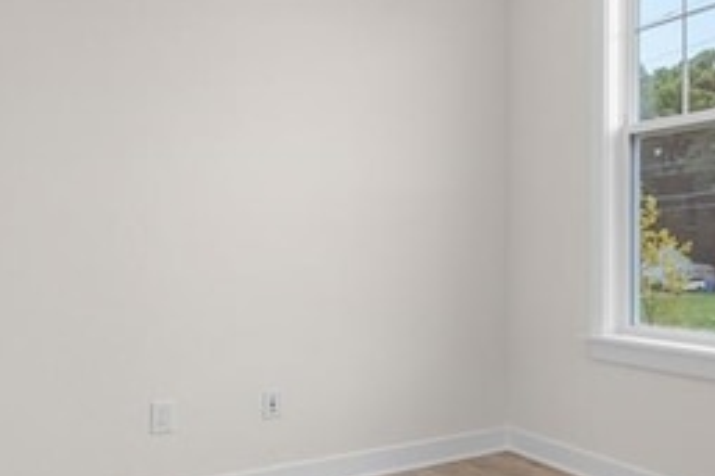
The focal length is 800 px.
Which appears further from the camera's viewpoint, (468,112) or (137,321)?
(468,112)

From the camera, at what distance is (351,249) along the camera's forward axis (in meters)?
3.81

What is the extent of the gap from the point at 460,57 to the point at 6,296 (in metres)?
2.20

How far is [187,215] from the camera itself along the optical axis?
11.5 ft

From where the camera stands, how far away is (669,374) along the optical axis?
3058mm

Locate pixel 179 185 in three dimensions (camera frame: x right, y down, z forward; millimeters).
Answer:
(-656, -204, 3504)

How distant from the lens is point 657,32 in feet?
10.9

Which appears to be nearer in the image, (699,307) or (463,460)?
(699,307)

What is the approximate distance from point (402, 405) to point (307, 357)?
0.53 m

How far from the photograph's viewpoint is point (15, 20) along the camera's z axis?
3.27 meters

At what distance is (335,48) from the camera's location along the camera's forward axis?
149 inches

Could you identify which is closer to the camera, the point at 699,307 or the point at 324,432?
the point at 699,307

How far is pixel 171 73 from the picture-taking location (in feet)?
11.5

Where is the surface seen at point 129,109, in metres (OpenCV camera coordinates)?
(-0.82, -0.48, 3.43)

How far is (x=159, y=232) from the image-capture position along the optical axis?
11.4 ft

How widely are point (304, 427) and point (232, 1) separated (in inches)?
72.2

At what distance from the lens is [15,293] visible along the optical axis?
3260 millimetres

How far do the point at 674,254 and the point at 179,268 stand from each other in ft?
6.68

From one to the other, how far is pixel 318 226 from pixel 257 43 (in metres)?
0.82

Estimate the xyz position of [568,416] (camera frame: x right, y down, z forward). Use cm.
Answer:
(100, 85, 366)

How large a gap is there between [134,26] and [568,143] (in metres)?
1.86
